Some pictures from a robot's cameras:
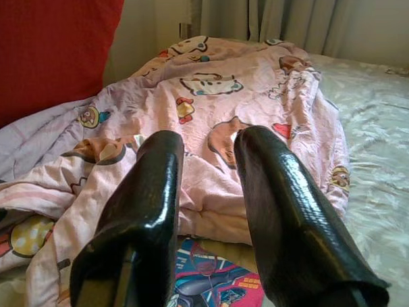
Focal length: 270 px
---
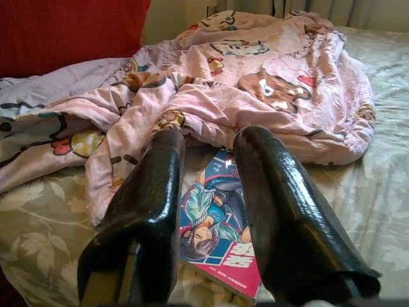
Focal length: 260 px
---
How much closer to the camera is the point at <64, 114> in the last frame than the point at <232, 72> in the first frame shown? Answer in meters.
0.544 m
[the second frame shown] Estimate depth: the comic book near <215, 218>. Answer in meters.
About 0.366 m
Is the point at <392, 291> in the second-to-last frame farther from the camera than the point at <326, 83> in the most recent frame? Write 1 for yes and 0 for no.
0
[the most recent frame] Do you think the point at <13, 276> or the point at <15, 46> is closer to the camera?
The point at <13, 276>
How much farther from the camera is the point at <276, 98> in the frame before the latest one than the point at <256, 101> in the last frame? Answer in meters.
0.371 m
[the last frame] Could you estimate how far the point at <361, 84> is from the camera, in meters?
About 0.690 m
